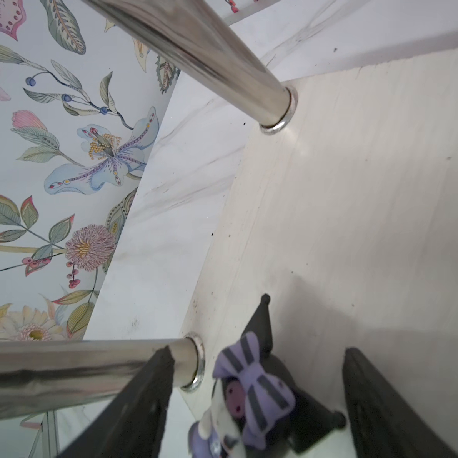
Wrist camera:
Prompt: If someone named the wrong side of the chrome leg @ (x=55, y=368) for the standing figurine @ (x=252, y=396) from the camera's view, which side would the error say: left or right?
Response: Left

Prompt: Suppose a straight sweep across the picture passes the chrome leg @ (x=55, y=368) and then the standing figurine @ (x=252, y=396). Does it end on the left or right side?
Response: Right

